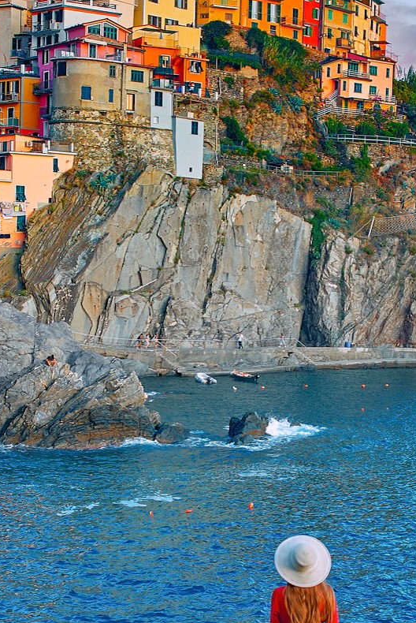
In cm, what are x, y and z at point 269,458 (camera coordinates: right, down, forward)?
(301, 717, 4680)

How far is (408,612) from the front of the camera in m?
27.8

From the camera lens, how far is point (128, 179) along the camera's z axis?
78.0 m

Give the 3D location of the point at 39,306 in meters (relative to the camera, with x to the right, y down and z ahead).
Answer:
(-12.33, -0.33, 71.23)

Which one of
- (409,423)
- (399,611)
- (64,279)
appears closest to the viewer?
(399,611)

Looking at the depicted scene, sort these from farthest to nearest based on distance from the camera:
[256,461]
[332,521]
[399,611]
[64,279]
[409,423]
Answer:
1. [64,279]
2. [409,423]
3. [256,461]
4. [332,521]
5. [399,611]

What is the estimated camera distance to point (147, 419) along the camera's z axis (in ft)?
170

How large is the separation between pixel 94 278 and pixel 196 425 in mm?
21747

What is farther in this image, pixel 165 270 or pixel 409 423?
pixel 165 270

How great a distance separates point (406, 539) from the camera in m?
34.7

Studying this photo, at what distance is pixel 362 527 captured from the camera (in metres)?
35.8

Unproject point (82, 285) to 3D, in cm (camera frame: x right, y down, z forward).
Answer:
(-936, -191, 7246)

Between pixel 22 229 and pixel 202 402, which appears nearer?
pixel 202 402

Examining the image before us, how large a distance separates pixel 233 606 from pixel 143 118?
5918cm

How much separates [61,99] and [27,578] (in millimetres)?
56103

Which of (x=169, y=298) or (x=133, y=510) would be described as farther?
(x=169, y=298)

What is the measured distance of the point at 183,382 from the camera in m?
70.9

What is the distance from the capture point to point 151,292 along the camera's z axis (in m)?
76.7

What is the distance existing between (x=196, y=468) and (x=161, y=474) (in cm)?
195

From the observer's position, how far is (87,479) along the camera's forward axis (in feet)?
140

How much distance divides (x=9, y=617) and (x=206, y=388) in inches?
1679

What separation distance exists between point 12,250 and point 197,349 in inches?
636

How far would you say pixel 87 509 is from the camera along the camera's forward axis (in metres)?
37.7
